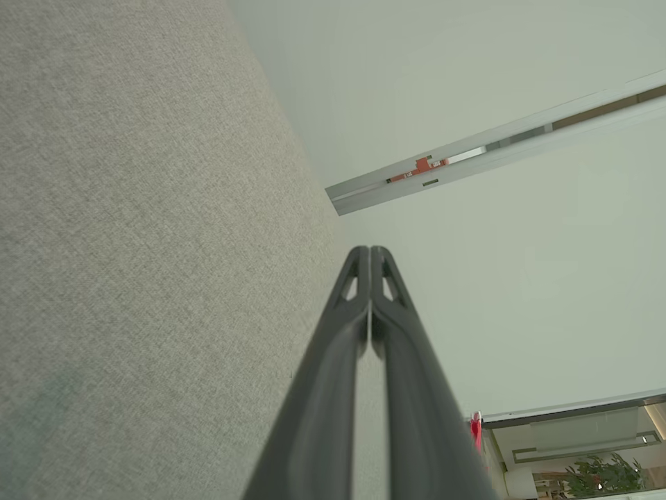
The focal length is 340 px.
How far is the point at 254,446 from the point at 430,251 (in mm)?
701

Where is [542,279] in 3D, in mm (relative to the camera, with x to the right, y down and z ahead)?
(541, 76, 835)

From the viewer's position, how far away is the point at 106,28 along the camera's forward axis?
201 mm

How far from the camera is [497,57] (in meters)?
0.591

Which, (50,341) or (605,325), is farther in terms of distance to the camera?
(605,325)

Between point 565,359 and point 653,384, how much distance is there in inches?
12.54

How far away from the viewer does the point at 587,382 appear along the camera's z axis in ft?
3.324

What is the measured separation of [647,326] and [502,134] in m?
0.715

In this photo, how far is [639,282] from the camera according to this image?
2.581 feet

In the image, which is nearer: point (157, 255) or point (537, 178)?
point (157, 255)

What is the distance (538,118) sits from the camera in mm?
637

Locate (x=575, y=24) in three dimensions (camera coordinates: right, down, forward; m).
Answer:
(0.428, -0.399, 0.538)

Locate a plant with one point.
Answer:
(598, 475)

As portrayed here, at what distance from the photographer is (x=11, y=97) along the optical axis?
14.9 cm

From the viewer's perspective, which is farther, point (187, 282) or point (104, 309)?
point (187, 282)

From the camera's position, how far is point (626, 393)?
99.5cm

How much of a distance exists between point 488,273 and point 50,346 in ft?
2.878

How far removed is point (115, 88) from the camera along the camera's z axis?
196mm
